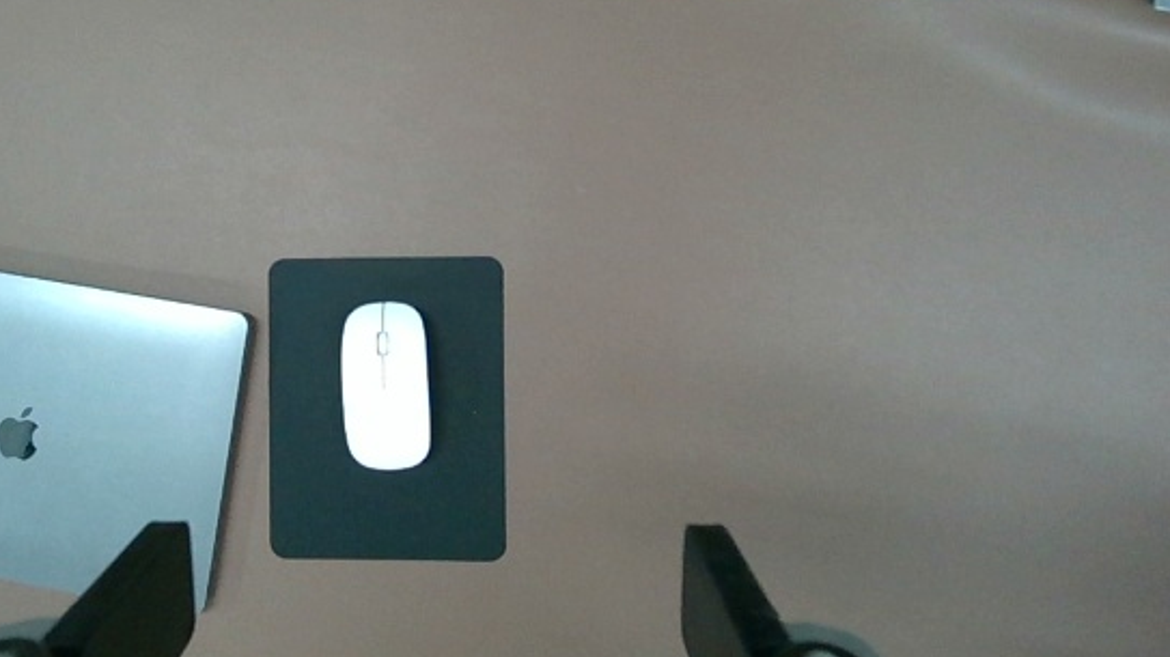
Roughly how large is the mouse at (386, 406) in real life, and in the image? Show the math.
Real size ≈ 11.4 cm
Endpoints: (379, 302), (391, 469)
Size in pixels = sqrt((391 - 379)^2 + (469 - 302)^2) = 167 px
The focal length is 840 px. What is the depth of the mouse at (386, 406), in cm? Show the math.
Distance from the camera = focal length * real size / size in pixels = 840 * 11.4 / 167 = 57.3 cm
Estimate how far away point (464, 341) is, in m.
0.580
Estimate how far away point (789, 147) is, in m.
0.574
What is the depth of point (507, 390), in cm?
57.8
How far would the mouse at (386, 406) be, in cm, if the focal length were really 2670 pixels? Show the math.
Distance from the camera = focal length * real size / size in pixels = 2670 * 11.4 / 167 = 182.3 cm
